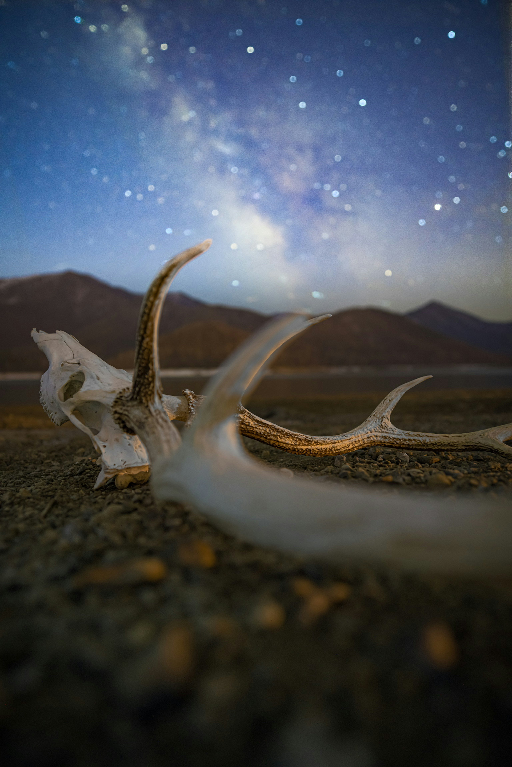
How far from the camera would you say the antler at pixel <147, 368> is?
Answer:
0.472 m from the camera.
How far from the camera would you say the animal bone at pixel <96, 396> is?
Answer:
0.530 m from the camera.
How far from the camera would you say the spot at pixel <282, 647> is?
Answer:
0.262 m from the camera.
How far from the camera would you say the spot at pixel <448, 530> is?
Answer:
0.284 m from the camera.
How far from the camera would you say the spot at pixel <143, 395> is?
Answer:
0.486 m from the camera.
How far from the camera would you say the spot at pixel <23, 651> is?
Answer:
0.265 m from the camera.
